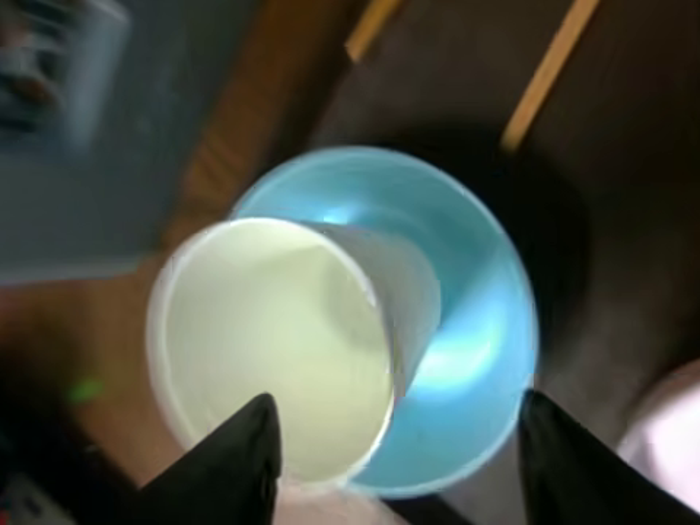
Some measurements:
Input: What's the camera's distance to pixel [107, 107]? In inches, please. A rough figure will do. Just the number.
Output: 8
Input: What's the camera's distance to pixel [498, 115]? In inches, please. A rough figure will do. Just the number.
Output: 7
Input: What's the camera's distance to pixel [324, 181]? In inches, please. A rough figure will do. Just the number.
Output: 7
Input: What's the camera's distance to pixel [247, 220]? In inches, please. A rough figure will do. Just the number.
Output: 5
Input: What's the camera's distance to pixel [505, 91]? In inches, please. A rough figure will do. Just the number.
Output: 7
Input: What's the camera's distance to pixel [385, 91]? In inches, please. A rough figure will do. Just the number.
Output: 8
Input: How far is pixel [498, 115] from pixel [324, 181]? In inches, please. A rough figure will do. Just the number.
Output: 3
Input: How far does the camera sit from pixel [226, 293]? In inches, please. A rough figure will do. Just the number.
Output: 6
